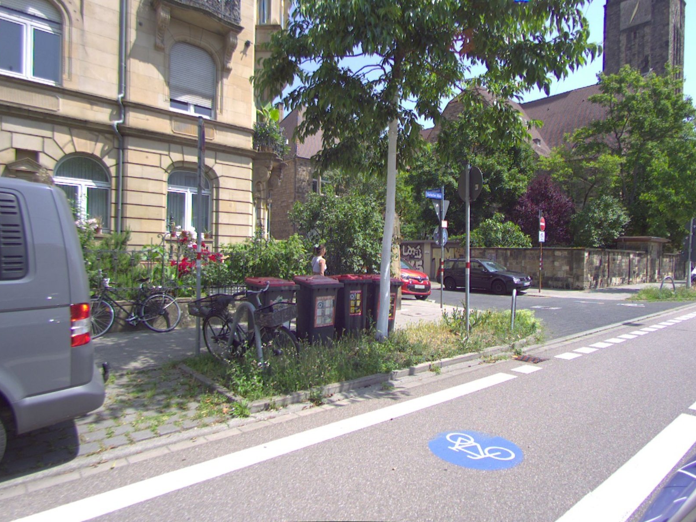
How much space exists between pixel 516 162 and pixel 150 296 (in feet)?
86.7

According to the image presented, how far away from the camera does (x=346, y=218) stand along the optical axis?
10.6 m

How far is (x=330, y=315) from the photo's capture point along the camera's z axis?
6.47 meters

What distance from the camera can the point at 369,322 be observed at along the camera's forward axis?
7322 mm

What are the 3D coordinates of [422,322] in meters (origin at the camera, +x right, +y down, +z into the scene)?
(1.41, 1.13, 8.22)

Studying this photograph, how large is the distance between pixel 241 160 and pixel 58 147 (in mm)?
5241

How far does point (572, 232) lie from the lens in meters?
27.9

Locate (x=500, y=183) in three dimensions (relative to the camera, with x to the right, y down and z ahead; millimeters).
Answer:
(9346, -4570, 26608)

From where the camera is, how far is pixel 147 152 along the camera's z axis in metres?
12.8

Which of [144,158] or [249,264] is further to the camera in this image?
[144,158]

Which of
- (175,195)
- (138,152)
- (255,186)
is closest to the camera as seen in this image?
(138,152)

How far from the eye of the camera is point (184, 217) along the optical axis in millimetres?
13834

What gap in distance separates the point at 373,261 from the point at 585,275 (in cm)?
1279

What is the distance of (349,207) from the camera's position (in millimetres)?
10503

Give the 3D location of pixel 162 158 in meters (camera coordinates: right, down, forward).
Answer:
(-5.65, -3.00, 13.04)

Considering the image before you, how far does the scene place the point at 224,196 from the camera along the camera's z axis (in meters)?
14.3

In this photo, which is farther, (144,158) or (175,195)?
(175,195)

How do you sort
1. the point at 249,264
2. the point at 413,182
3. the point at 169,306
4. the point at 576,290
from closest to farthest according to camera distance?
the point at 169,306
the point at 249,264
the point at 576,290
the point at 413,182

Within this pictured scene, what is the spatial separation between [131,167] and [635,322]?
45.8 feet

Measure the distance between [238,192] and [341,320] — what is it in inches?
358

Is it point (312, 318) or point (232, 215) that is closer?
point (312, 318)

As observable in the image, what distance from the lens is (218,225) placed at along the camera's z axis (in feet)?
46.8

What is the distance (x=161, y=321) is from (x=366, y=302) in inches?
146
